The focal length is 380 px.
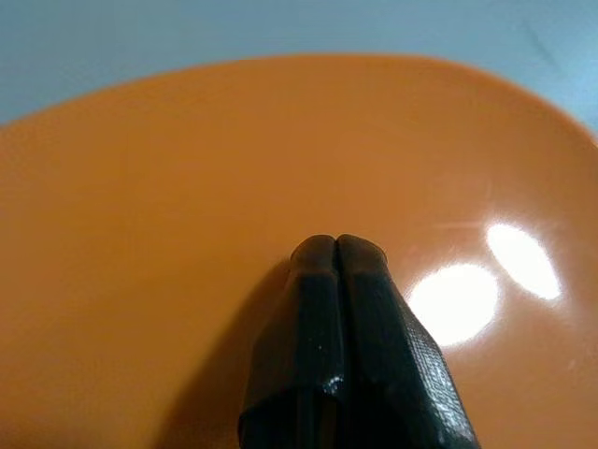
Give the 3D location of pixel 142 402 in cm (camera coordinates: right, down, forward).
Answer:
(-3.5, 3.9, 8.2)

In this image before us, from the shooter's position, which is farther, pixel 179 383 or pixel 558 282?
pixel 558 282

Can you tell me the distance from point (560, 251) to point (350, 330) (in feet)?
0.29

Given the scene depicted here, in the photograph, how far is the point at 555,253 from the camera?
11.7cm

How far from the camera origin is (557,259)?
116 millimetres

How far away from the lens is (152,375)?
8.4 centimetres

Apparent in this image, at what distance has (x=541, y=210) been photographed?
12.2cm

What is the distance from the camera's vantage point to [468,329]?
0.342 feet

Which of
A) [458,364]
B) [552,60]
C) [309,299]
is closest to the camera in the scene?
[309,299]

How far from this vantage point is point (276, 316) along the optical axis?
0.222 feet

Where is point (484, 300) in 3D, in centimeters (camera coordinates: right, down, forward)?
(5.2, 2.2, 10.8)

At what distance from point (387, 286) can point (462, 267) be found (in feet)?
0.17

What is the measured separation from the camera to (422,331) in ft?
0.21

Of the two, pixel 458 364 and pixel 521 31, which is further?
pixel 521 31

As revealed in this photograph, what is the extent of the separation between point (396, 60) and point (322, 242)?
9.3 cm

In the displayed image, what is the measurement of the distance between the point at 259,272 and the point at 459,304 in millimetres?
57

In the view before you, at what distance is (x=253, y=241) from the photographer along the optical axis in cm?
10.3

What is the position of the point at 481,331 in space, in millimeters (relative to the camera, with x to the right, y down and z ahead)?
(49, 30, 105)

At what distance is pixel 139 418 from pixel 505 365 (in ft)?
0.30

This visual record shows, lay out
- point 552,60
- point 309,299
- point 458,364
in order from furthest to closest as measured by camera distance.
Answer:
point 552,60
point 458,364
point 309,299

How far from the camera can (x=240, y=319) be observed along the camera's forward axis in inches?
3.68

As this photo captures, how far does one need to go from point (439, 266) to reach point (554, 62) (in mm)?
111

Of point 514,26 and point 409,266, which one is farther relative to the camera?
point 514,26
